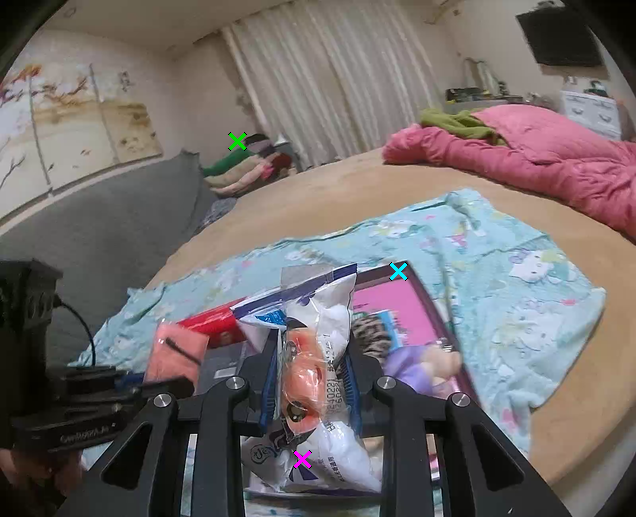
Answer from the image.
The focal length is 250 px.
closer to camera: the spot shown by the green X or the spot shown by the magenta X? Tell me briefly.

It looks like the spot shown by the magenta X is nearer.

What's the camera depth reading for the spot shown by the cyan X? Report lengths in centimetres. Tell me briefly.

The camera is 37.3cm from the spot shown by the cyan X.

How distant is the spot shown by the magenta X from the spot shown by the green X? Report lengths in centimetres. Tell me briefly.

Roughly 306.8cm in a straight line.

